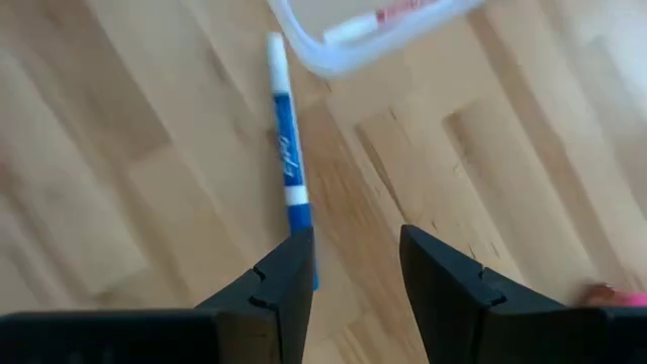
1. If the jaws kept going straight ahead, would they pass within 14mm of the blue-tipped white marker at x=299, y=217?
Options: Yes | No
No
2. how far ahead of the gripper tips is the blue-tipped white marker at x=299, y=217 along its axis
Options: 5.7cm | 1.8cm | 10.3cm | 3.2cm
5.7cm
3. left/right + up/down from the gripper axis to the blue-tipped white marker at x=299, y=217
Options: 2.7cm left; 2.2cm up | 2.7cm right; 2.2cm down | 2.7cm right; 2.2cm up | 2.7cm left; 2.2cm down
2.7cm left; 2.2cm down
